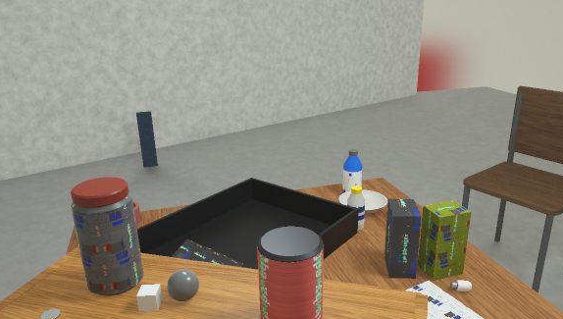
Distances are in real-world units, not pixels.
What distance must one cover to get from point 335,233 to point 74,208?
2.390 feet

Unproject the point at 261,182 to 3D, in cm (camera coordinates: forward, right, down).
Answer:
(144.5, -6.2, 7.3)

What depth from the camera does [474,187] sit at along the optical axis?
201.3cm

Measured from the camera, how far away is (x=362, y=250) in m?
1.175

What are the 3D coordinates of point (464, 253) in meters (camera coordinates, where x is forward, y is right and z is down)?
(1.040, 0.432, 0.223)

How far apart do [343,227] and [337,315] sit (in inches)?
25.72

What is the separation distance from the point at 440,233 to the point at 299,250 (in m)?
0.621

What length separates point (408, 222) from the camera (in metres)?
1.002

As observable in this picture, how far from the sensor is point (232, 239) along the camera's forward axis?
1.251 m

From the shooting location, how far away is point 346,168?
4.790 feet

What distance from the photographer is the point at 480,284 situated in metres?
1.020

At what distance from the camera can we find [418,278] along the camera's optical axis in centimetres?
105.1

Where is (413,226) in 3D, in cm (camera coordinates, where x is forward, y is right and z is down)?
(100.4, 29.9, 15.2)

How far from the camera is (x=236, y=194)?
56.26 inches

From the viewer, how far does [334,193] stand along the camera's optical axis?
1523 mm

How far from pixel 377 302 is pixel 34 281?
1.526ft
